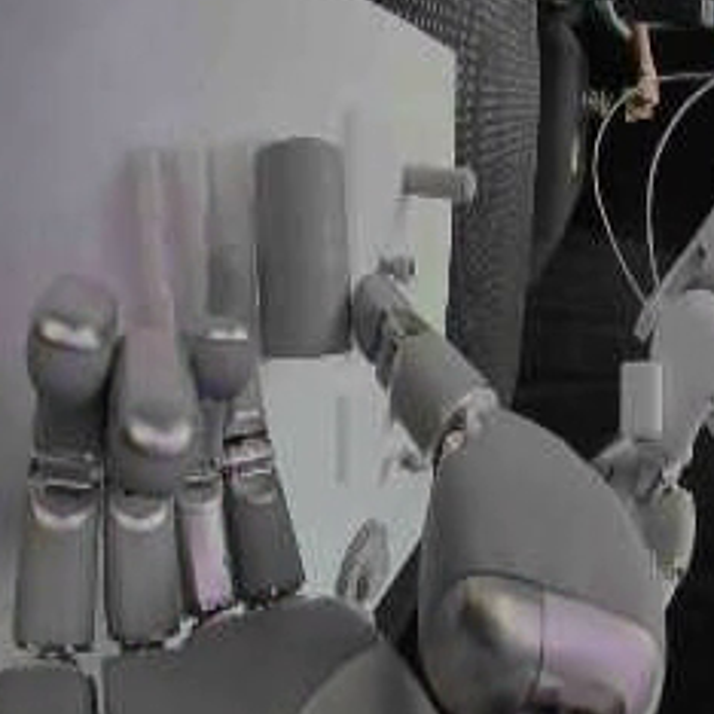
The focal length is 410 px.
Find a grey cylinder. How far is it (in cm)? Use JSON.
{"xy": [300, 245], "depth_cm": 13.8}
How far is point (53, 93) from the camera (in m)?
0.091
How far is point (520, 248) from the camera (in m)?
0.545
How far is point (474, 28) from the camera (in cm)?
30.3
